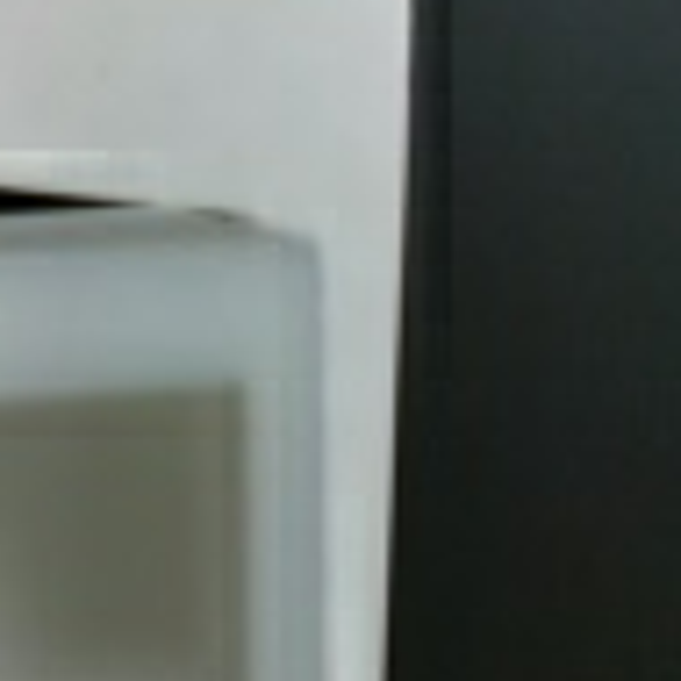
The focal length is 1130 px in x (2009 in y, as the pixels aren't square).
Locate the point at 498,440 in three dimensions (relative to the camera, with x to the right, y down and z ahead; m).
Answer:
(0.026, 0.009, 0.192)

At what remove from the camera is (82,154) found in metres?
0.14

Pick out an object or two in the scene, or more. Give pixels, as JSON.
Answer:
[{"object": "thin white wall", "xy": [283, 584]}]

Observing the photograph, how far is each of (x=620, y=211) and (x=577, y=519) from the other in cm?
2.9

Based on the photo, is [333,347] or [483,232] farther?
[483,232]

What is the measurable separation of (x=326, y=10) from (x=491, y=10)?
45 mm

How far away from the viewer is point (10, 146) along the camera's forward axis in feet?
0.47

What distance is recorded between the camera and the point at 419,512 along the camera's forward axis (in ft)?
0.62

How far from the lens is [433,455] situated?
0.19 metres

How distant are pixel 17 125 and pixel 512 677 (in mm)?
99

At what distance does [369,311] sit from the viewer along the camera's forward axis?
15.5 cm

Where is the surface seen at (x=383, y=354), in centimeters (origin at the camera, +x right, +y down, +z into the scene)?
(0.6, 0.1, 15.5)

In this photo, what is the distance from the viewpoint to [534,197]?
191mm

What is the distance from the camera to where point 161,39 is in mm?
146

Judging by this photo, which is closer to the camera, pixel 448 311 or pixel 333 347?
pixel 333 347

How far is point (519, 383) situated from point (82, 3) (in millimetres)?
84

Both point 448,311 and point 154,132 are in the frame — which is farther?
point 448,311

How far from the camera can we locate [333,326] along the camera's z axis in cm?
15.4
